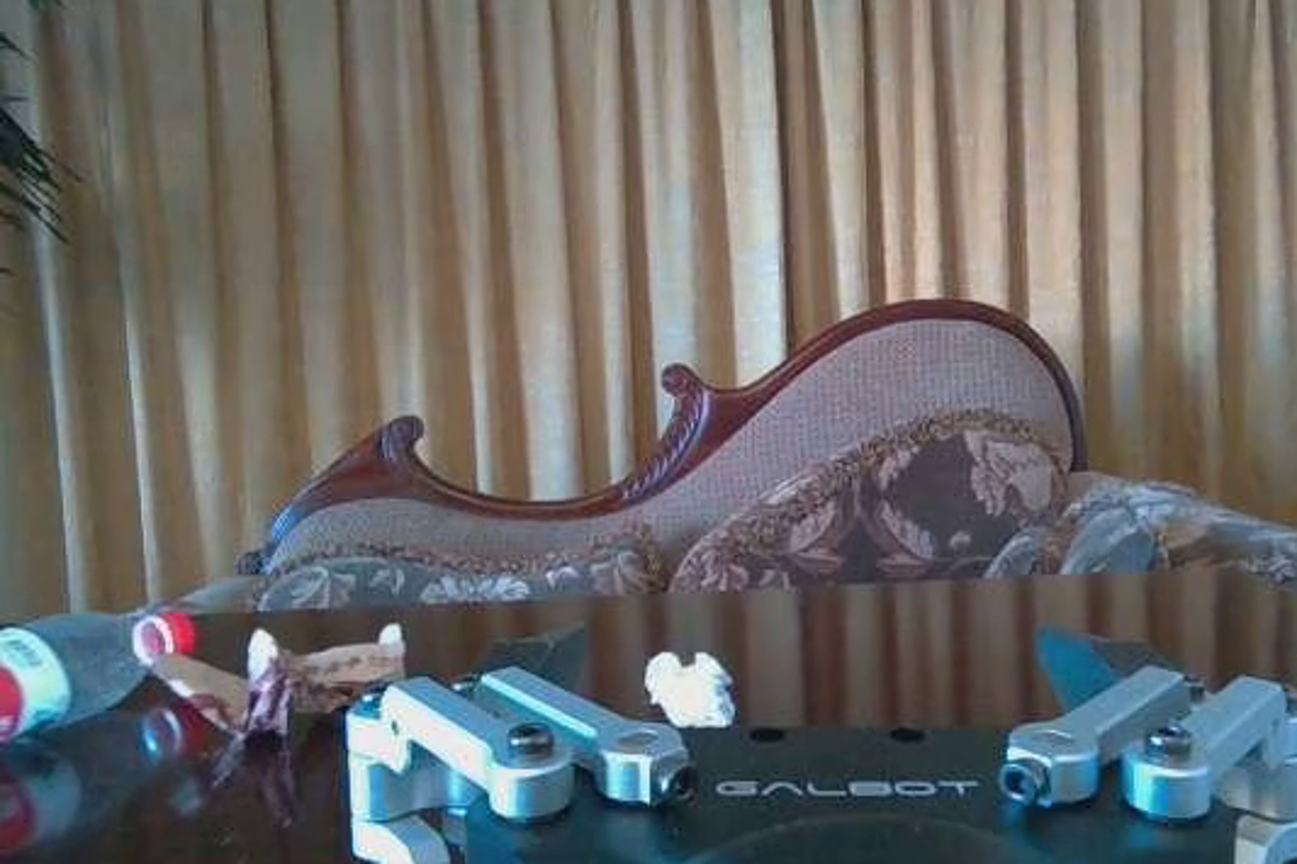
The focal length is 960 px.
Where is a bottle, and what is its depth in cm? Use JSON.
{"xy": [74, 663], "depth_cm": 50.7}
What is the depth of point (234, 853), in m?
0.383
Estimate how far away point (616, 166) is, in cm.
240.2
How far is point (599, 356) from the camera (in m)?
2.437
